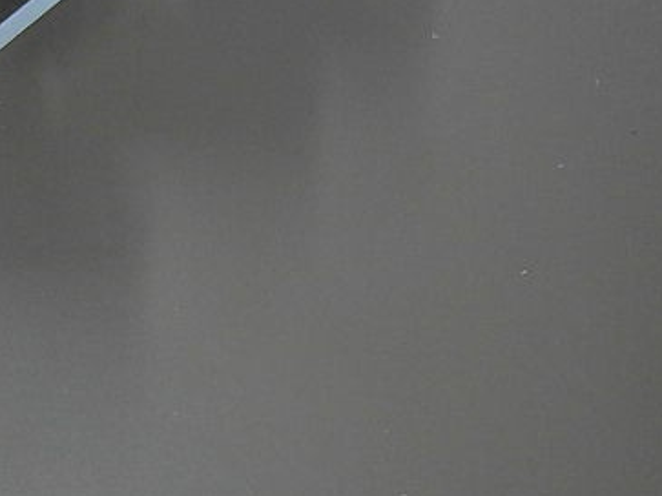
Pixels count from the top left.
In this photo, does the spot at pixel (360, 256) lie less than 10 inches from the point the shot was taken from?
No

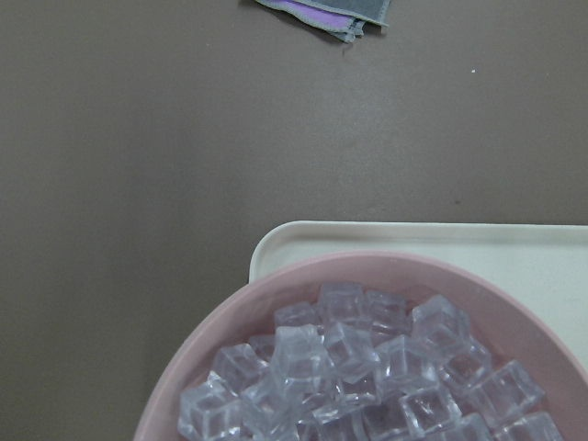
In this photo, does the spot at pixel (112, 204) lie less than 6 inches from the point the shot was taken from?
No

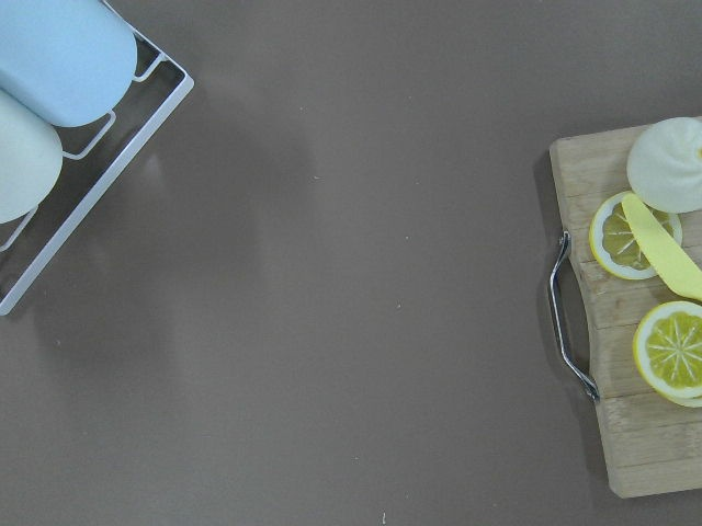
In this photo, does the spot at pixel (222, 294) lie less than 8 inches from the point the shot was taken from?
No

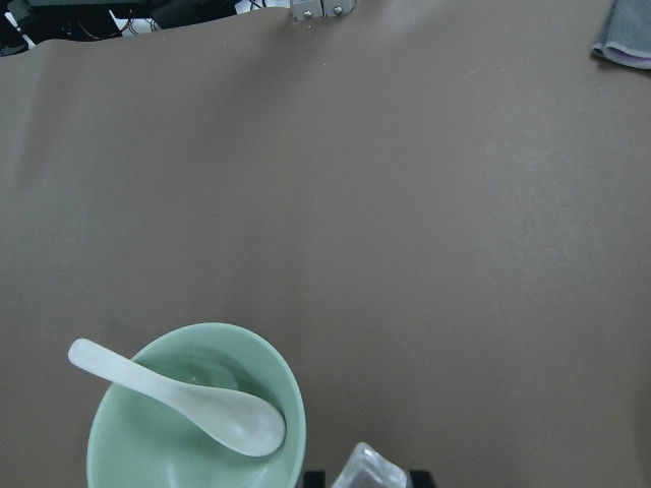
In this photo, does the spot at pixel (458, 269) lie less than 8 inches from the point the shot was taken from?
No

